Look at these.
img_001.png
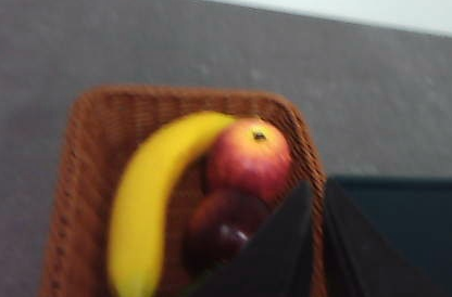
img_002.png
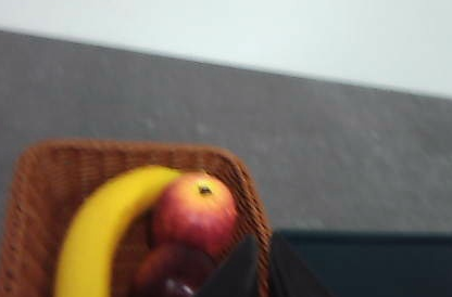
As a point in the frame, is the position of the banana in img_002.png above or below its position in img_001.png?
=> Below
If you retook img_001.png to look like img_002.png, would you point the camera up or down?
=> Up
